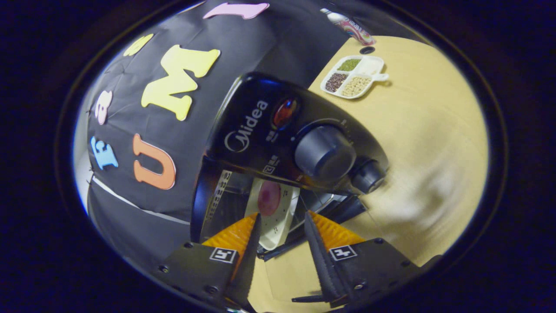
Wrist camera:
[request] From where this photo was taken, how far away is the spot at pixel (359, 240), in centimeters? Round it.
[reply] The spot at pixel (359, 240) sits about 7 centimeters away.
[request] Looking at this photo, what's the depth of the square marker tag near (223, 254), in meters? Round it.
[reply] Looks like 0.06 meters.
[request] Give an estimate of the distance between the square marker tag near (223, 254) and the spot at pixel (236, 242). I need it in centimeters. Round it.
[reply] Roughly 2 centimeters in a straight line.
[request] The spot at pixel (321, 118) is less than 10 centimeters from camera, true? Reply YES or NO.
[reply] YES.
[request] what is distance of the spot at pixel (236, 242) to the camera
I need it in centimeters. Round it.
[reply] That's 8 centimeters.
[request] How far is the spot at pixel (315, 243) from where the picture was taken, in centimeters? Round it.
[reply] I'd estimate 8 centimeters.
